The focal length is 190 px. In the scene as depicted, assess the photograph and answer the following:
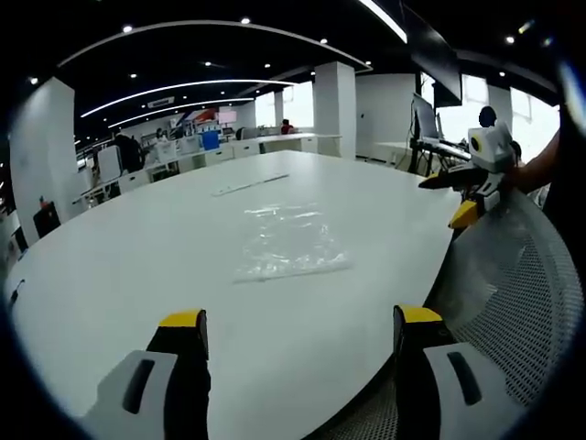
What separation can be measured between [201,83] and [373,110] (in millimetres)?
4774

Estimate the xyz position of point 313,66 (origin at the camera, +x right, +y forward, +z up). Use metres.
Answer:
(0.381, 3.790, 3.884)

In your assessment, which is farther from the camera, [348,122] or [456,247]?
[348,122]

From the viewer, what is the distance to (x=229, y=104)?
5.990 m

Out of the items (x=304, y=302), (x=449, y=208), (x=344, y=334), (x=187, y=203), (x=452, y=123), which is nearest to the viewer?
(x=344, y=334)

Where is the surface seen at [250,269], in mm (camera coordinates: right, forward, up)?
(-70, 272, -71)

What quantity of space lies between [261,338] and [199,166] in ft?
9.292

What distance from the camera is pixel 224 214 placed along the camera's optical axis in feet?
1.430

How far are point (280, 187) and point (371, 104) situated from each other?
15.917 ft

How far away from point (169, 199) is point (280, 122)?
20.764ft

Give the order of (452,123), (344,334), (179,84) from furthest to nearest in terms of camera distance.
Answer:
(179,84), (452,123), (344,334)

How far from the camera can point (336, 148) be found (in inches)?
156.46

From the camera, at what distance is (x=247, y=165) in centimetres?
93.5

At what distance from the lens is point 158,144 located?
1.724m

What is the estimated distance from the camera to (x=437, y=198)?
497 millimetres

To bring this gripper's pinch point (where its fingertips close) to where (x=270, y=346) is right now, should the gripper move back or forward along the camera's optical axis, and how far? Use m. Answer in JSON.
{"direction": "forward", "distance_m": 0.039}

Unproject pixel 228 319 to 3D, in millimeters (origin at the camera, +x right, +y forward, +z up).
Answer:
(-80, 192, -114)

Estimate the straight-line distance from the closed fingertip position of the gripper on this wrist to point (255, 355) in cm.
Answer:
9.6

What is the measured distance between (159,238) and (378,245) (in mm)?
443

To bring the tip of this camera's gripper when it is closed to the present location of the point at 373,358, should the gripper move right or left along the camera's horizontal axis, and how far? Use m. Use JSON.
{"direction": "right", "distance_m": 0.075}

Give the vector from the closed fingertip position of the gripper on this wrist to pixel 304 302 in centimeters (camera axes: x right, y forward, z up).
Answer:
(1.0, 9.3, -4.7)

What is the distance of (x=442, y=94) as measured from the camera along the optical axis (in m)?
1.109

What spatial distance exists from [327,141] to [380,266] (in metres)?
4.203

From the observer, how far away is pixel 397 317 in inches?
3.41

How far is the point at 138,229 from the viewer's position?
38.4 cm

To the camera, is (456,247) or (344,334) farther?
(456,247)

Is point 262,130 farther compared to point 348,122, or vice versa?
point 262,130
